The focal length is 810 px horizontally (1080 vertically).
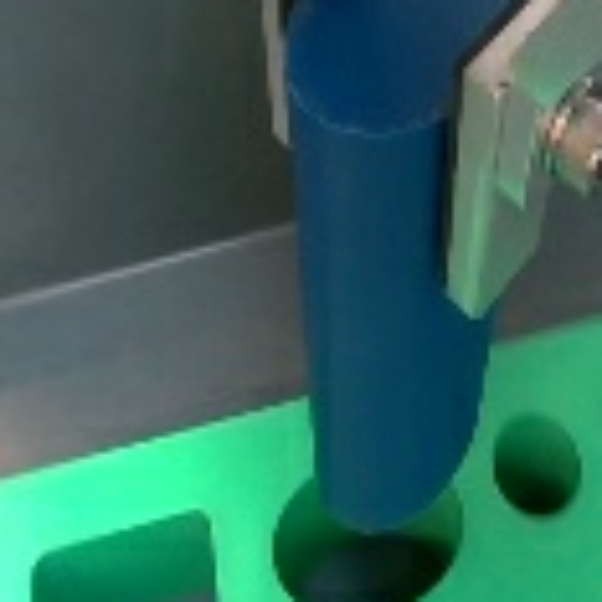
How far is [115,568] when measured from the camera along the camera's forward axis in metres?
0.251

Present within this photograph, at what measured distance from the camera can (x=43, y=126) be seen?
304 millimetres

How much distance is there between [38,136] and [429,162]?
221 mm

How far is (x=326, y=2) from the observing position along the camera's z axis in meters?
0.130

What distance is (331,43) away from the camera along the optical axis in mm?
125

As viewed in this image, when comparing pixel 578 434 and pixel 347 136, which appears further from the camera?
pixel 578 434

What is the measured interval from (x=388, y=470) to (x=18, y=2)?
0.186 metres

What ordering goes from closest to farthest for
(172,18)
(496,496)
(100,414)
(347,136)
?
(347,136)
(496,496)
(172,18)
(100,414)

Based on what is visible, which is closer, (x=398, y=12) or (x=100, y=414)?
(x=398, y=12)

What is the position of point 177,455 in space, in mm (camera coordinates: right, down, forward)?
(-37, 35, 246)

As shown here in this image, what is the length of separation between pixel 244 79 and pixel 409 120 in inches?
7.84

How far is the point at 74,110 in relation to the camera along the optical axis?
0.993 ft

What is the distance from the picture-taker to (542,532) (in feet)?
0.739

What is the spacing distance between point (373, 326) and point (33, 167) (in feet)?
0.678

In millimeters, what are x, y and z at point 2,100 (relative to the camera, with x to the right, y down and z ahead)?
(-106, -53, 295)

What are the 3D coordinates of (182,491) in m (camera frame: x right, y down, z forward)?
(-0.035, 0.043, 0.241)

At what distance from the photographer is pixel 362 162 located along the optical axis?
119 millimetres

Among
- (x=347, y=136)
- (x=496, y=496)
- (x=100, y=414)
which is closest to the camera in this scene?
(x=347, y=136)

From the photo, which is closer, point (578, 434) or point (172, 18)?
point (578, 434)

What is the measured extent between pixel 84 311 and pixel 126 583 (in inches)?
4.08

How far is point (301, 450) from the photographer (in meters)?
0.244

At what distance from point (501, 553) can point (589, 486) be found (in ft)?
0.102

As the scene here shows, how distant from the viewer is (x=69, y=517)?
0.240 m
